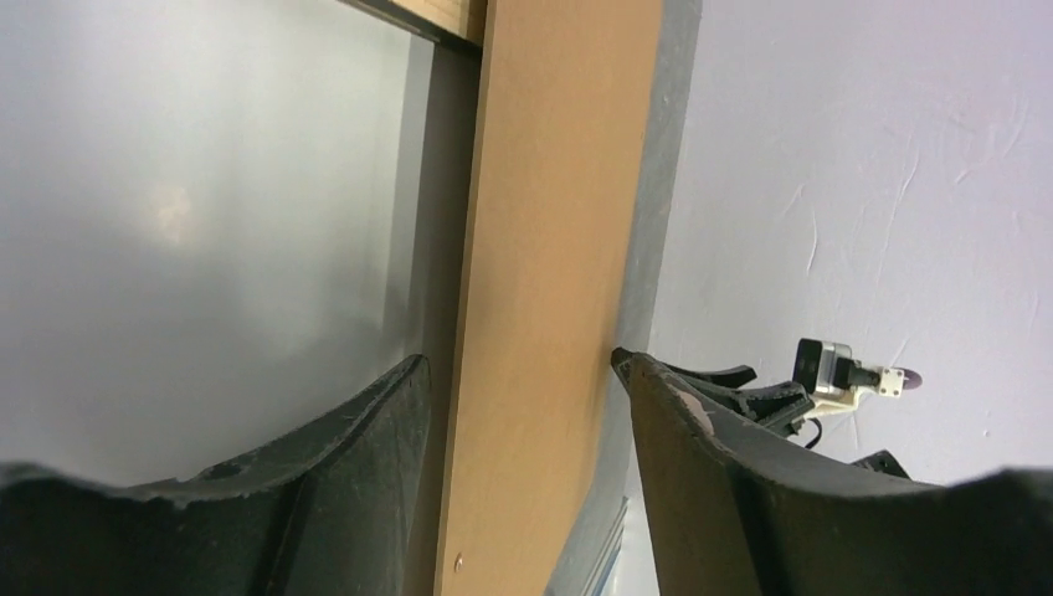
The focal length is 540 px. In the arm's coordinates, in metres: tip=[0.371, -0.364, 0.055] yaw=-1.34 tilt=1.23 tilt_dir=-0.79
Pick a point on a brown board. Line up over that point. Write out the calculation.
Brown board: at (568, 50)
Spot straight below the gripper: (453, 352)
Offset right in the image ~ 0.093 m
Offset up in the image ~ 0.087 m
Image right, in the arm's axes = (cos(yaw), sin(yaw)) = (cos(-1.34), sin(-1.34)) = (0.229, -0.973)
Image up, in the arm's axes = (-sin(yaw), cos(yaw)) = (0.973, 0.229)
Move = offset right * image right + offset up * image up = 0.093 * (0.229, -0.973) + 0.087 * (0.973, 0.229) = (0.106, -0.071) m
Goal = tip + move = (0.371, -0.364) + (0.106, -0.071) = (0.477, -0.435) m
Length of the move = sqrt(0.106**2 + (-0.071)**2) = 0.128 m
Lined up before the move (within 0.02 m)? 0.128 >= 0.02, so no
